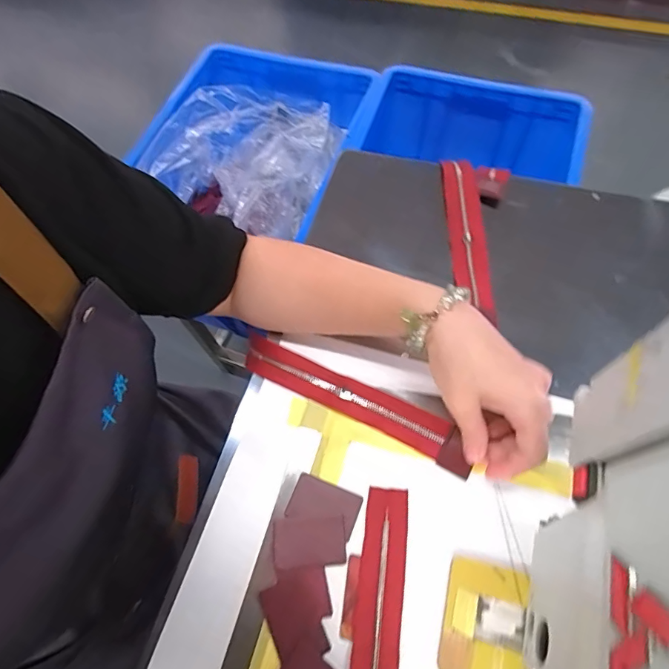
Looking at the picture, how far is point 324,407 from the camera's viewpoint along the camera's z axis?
376 mm

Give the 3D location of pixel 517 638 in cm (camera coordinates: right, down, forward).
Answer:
(11.9, 19.8, 29.5)

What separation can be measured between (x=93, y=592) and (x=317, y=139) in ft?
2.282

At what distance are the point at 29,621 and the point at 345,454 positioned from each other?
0.748 ft

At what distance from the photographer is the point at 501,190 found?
464 mm

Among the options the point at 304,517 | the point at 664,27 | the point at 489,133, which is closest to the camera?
the point at 304,517

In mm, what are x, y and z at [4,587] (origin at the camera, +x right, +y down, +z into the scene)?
(-179, 137, 245)

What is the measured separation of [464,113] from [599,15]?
1575 mm

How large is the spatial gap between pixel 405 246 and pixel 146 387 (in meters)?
0.280

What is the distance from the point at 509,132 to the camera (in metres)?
0.850

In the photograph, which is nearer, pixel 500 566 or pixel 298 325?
pixel 500 566

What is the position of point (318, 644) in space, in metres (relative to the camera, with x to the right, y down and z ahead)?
(-0.011, 0.209, 0.305)

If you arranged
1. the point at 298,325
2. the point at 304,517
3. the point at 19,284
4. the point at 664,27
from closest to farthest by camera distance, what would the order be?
the point at 19,284 < the point at 304,517 < the point at 298,325 < the point at 664,27

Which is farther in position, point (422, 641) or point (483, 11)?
point (483, 11)

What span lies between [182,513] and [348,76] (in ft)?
2.642

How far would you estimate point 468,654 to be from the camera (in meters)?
0.293

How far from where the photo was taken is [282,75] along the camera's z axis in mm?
904

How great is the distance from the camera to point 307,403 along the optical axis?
0.380 m

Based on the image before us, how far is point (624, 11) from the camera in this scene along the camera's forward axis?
1.831m

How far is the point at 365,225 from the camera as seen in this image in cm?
49.3

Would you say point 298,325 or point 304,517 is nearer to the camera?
point 304,517

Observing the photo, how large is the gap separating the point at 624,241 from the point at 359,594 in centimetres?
39.4

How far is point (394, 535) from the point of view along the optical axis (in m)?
0.330
